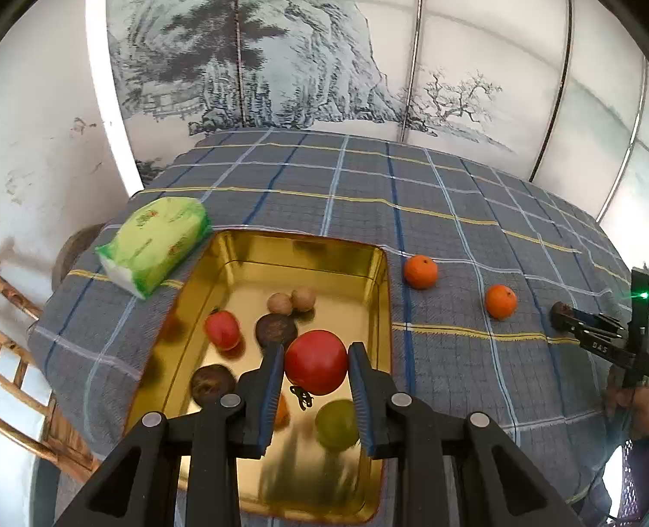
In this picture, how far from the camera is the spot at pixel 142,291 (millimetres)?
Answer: 238 millimetres
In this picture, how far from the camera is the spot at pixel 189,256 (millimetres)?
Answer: 291 millimetres
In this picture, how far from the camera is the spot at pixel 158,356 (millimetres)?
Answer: 169 millimetres
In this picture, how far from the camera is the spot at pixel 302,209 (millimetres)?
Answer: 379 millimetres
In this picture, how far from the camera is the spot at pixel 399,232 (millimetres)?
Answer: 354 millimetres
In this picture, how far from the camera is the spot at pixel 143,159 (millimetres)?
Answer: 795 millimetres
